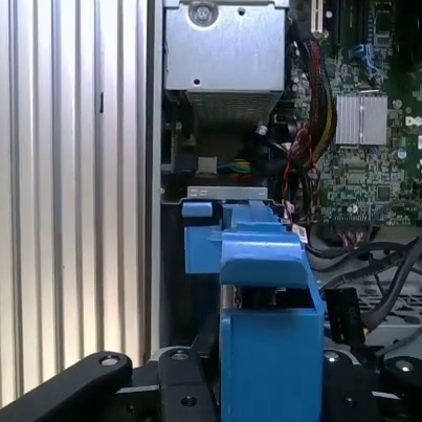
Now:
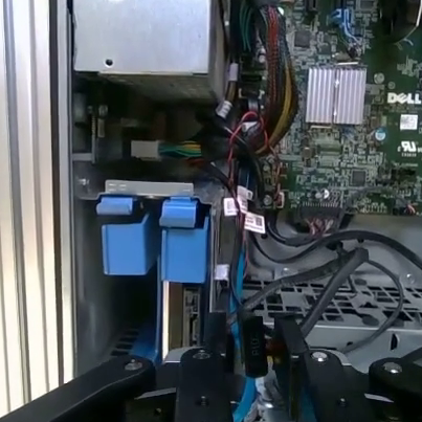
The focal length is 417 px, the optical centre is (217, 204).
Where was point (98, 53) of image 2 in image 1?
[188, 74]
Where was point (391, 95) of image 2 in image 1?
[408, 119]
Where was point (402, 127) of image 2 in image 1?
[420, 146]
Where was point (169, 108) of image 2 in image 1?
[210, 133]
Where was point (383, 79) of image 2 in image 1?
[401, 104]
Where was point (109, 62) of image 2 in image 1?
[197, 81]
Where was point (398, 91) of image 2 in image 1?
[414, 115]
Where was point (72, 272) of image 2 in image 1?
[159, 271]
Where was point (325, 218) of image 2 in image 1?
[355, 231]
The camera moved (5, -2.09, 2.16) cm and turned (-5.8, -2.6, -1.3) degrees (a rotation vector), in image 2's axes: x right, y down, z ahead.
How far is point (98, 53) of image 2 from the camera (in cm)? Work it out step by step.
Match in image 1: (188, 74)
Lens distortion: small
With the camera's turn undone = (188, 74) rotated by (5.8, 2.6, 1.3) degrees = (210, 26)
Shift in x = 210 − 98 = 112 px
Pixels from centre = 210 − 217 = -7 px
Depth = (focal length × move right − pixels from centre × move ahead) / shift = (417 × 5 − (-7) × 2.16) / 112 = (2085 − (-15.12)) / 112 = 2100.12 / 112 = 18.8 cm
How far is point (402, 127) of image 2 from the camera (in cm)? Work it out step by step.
Match in image 1: (420, 146)
Lens distortion: small
With the camera's turn undone = (420, 146) rotated by (5.8, 2.6, 1.3) degrees = (450, 105)
Shift in x = 450 − 402 = 48 px
Pixels from centre = 450 − 217 = 233 px
Depth = (focal length × move right − pixels from centre × move ahead) / shift = (417 × 5 − 233 × 2.16) / 48 = (2085 − 503.28) / 48 = 1581.72 / 48 = 33.0 cm
